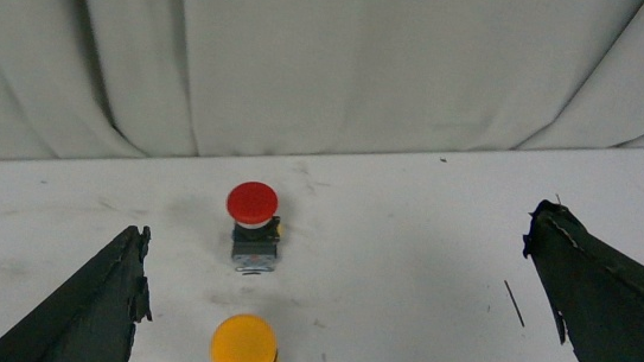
Taking the top-left corner as the origin, which would have the maximum y pixel coordinate, the cap at (x=252, y=202) or the yellow button at (x=244, y=342)?
A) the cap
B) the yellow button
B) the yellow button

If the photo is trimmed a little at a time from the bottom, which of the cap at (x=252, y=202) or the yellow button at (x=244, y=342) gets cut off first?
A) the yellow button
B) the cap
A) the yellow button

